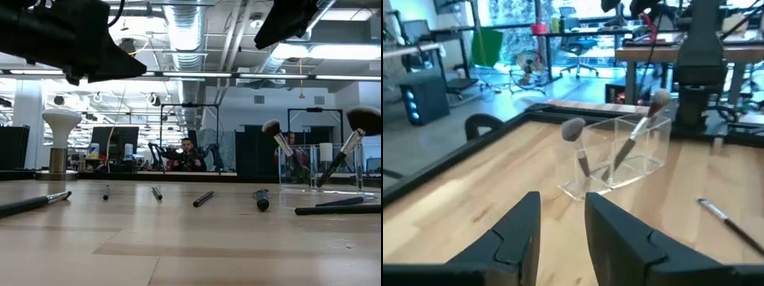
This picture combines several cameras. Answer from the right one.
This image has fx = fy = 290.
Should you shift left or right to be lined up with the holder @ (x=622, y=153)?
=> right
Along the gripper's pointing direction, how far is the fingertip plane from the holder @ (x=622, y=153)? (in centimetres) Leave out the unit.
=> 31.8
